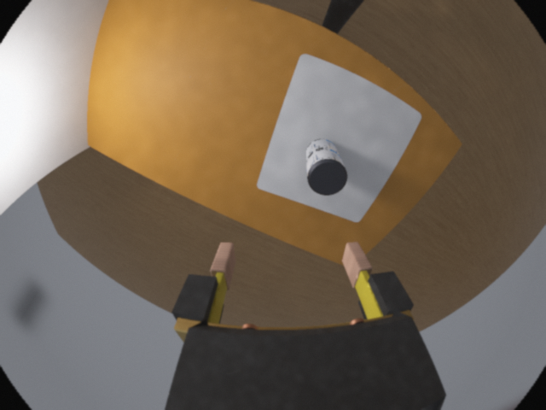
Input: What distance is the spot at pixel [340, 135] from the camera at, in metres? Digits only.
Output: 0.371
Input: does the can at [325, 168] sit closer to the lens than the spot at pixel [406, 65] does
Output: yes
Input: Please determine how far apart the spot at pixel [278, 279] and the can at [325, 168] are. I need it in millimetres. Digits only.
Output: 1887
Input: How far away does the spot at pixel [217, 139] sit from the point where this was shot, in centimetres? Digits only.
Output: 41.3
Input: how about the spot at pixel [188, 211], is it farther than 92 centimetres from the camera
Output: yes
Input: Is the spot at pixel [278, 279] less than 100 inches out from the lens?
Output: yes
